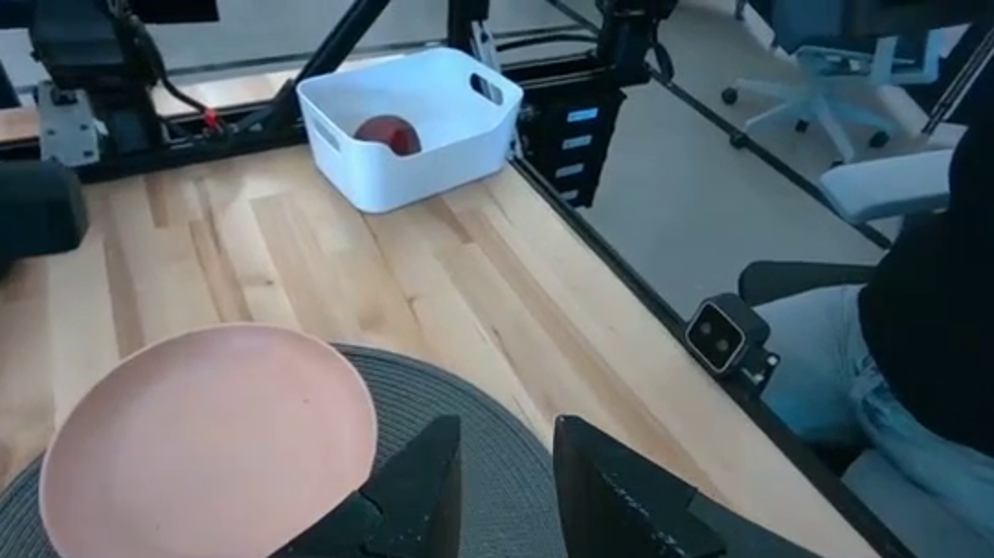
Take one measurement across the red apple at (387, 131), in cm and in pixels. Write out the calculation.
Physical span: about 5.8 cm
Opposite edges: (364, 122), (420, 144)
Apparent span = sqrt((420 - 364)^2 + (144 - 122)^2) = 60 px
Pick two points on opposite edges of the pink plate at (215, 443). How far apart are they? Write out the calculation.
Physical span: about 19.4 cm
Opposite edges: (52, 443), (375, 443)
Apparent span = 375 - 52 = 323 px
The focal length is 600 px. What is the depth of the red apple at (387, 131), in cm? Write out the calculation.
Distance from the camera = focal length * physical span / apparent span = 600 * 5.8 / 60 = 58.0 cm
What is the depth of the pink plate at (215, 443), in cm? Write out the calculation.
Distance from the camera = focal length * physical span / apparent span = 600 * 19.4 / 323 = 36.0 cm
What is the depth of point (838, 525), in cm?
38.1
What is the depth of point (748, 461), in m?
0.41
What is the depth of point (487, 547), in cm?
35.8
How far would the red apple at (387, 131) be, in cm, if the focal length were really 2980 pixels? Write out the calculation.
Distance from the camera = focal length * physical span / apparent span = 2980 * 5.8 / 60 = 288.1 cm
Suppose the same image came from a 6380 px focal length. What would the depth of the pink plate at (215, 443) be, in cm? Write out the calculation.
Distance from the camera = focal length * physical span / apparent span = 6380 * 19.4 / 323 = 383.2 cm
